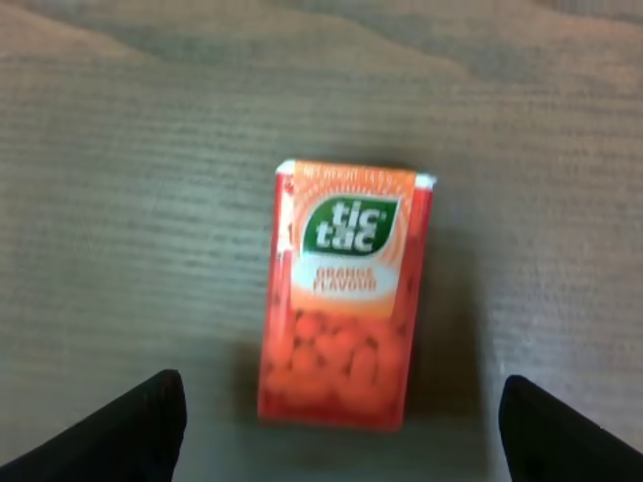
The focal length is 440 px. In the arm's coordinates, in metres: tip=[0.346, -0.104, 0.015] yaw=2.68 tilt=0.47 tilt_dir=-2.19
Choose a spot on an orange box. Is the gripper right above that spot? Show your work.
Orange box: pixel (346, 301)
Going straight down, the gripper lands at: (334, 389)
Offset right in the picture ≈ 0.003 m
Offset up in the picture ≈ 0.021 m
Picture right, in the arm's axes = (cos(yaw), sin(yaw)) = (cos(2.68), sin(2.68)) = (-0.895, 0.445)
Picture up, in the arm's axes = (-sin(yaw), cos(yaw)) = (-0.445, -0.895)
Move = offset right × picture right + offset up × picture up = 0.003 × (-0.895, 0.445) + 0.021 × (-0.445, -0.895) = (-0.012, -0.017) m
New position = tip + move = (0.346, -0.104) + (-0.012, -0.017) = (0.334, -0.121) m
Length of the move = √((-0.012)² + (-0.017)²) = 0.021 m
Lined up (within 0.02 m)? 0.021 ≥ 0.02, so no
